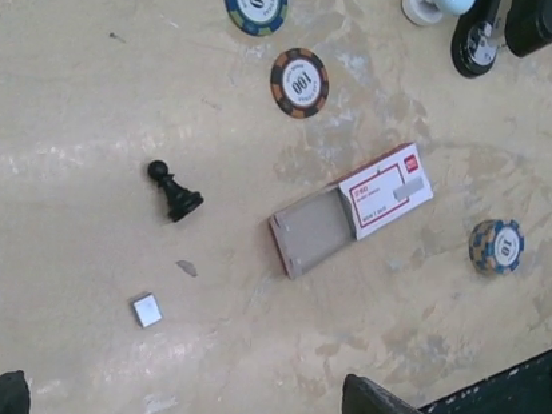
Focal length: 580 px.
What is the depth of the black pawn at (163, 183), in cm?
29.9
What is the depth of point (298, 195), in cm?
34.7
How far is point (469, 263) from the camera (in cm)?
42.0
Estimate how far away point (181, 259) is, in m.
0.318
